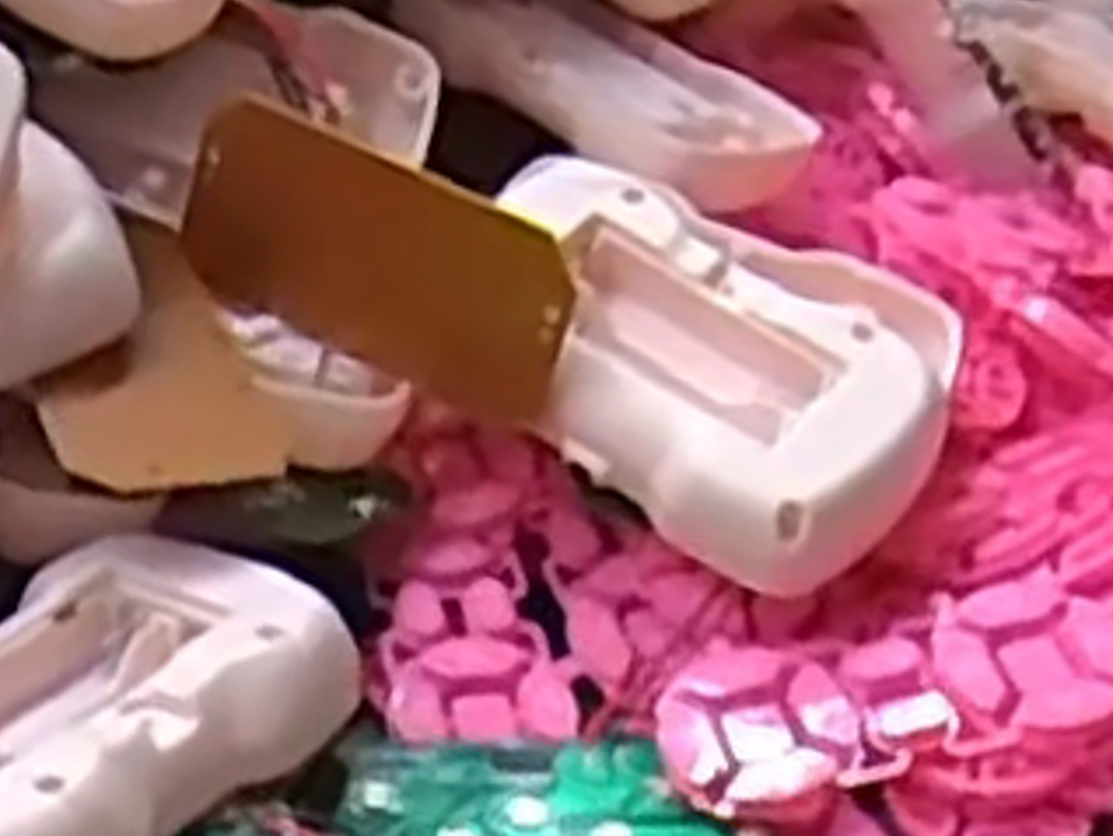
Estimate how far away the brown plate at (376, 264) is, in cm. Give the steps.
Opposite edges: (191, 179), (563, 344)
True size ≈ 7.0 cm
Size in pixels = √((563 - 191)² + (344 - 179)²) = 407 px
Focal length ≈ 2240 px
Depth = focal length × true size / size in pixels = 2240 × 7.0 / 407 = 38.5 cm
